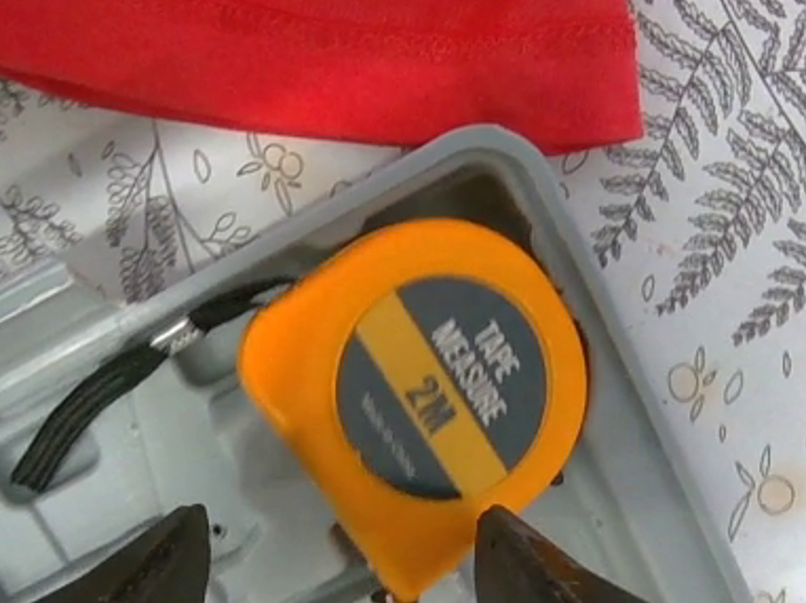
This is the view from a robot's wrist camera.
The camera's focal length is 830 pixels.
How much reach is still needed along the approach axis to get level with the orange tape measure at (431, 393)? (Unit: cm)
=> 1.7 centimetres.
left or right of the jaws: the orange tape measure at (431, 393)
1. right
2. left
=> 1.
